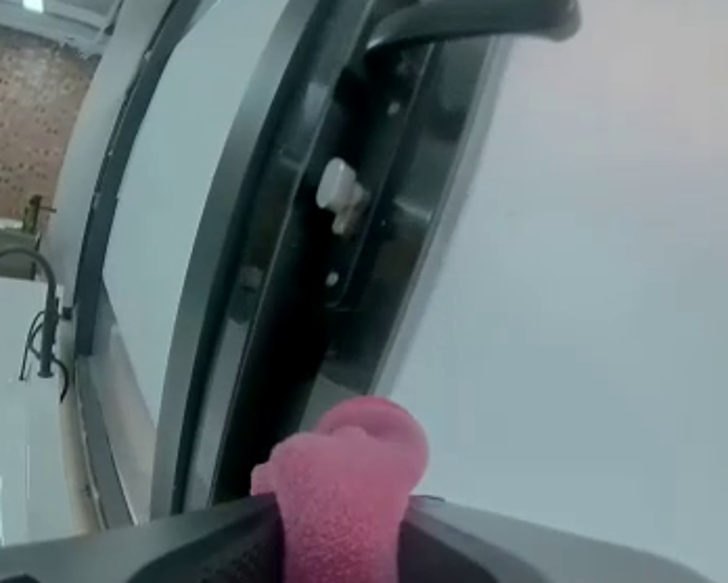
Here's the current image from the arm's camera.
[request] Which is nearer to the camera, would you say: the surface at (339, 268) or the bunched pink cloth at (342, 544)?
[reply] The closer one is the bunched pink cloth at (342, 544).
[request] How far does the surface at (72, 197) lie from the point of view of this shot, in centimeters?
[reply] 184.4 centimeters, roughly.
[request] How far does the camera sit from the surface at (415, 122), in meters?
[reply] 0.191 meters.
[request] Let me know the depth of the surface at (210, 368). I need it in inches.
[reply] 8.9 inches from the camera.
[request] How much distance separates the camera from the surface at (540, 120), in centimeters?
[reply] 16.0 centimeters or so.
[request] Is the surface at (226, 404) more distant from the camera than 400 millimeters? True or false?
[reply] false
